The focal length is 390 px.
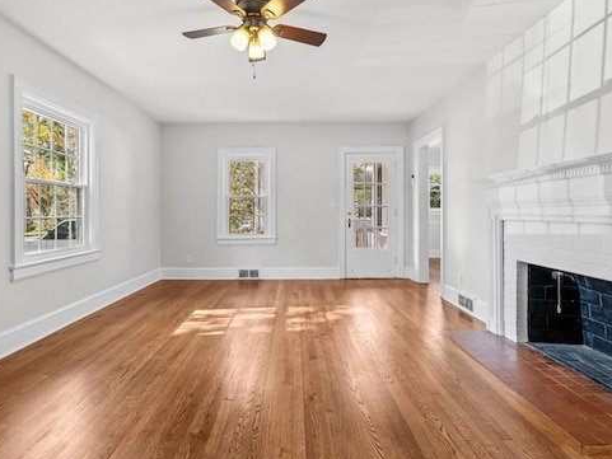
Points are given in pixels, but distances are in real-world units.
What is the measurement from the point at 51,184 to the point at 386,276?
16.1 ft

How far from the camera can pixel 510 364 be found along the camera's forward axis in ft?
9.62

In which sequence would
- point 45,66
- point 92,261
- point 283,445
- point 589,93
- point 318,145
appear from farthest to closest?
point 318,145 → point 92,261 → point 45,66 → point 589,93 → point 283,445

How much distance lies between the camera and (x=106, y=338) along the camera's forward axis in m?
3.44

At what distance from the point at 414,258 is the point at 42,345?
509 centimetres

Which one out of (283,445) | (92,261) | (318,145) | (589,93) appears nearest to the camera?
(283,445)

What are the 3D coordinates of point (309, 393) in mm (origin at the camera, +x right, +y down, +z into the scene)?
(19, 1004, 2465)

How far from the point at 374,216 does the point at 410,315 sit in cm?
255

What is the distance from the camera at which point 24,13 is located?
2791 mm

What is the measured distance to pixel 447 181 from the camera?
5073 mm

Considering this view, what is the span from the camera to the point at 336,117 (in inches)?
240

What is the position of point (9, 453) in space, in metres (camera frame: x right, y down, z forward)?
(-1.37, 1.03, 1.80)

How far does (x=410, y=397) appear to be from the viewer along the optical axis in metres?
2.44

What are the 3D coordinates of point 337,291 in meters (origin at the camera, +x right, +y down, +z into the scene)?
(0.44, 0.87, 5.59)

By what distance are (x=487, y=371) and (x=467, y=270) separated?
1829 mm

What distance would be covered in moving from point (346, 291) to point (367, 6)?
3722 mm

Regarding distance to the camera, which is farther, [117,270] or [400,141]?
[400,141]

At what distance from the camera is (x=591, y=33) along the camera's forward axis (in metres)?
2.62

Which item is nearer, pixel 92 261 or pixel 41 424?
pixel 41 424

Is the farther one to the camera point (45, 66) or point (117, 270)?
point (117, 270)

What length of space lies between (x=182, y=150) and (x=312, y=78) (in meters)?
3.06

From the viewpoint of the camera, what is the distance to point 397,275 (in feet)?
21.6

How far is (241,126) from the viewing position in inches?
254
